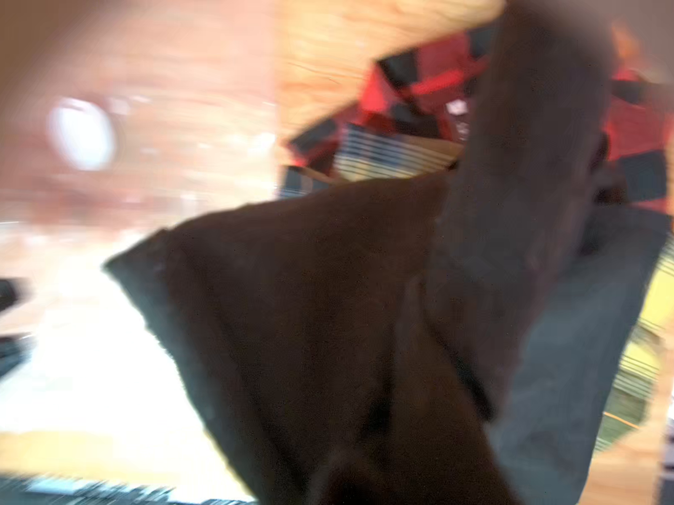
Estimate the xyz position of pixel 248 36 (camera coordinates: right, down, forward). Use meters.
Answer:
(-0.078, -0.180, 0.254)

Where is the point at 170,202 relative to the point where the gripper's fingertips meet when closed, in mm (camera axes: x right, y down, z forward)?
(-160, -93, 177)

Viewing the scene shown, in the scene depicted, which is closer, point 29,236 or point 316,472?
point 316,472

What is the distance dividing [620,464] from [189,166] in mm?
494

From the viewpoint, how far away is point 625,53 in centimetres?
23.5

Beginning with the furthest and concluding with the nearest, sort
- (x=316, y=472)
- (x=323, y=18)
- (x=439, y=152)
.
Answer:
(x=323, y=18) → (x=439, y=152) → (x=316, y=472)

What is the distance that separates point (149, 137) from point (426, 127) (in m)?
0.248

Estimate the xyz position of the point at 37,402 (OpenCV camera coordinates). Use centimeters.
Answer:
(-30.2, 14.2, 30.1)

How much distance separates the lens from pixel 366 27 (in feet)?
0.809

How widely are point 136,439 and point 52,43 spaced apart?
36.0 cm

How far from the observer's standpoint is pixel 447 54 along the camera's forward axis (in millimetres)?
215

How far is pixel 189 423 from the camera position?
0.292 meters

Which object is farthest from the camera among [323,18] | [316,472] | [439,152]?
[323,18]

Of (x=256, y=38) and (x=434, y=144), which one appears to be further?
(x=256, y=38)

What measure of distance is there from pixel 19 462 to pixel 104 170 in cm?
29.8

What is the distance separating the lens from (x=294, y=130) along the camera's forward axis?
0.259m

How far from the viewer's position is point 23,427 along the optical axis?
0.304 meters

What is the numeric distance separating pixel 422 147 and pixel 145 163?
249 mm

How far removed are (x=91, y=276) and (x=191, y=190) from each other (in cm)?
12.8

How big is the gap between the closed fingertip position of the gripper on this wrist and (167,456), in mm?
305

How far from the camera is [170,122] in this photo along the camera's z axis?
266mm

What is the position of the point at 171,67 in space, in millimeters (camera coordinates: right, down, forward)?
(-150, -156, 261)

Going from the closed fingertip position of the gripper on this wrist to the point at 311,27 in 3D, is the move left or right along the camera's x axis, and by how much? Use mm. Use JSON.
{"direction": "left", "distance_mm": 27}

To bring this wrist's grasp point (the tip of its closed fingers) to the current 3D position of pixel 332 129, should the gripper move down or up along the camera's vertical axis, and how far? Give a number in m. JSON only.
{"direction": "up", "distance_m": 0.152}

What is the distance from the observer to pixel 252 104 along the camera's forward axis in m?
0.259

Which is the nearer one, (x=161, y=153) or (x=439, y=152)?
(x=439, y=152)

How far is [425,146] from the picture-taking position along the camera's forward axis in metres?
0.190
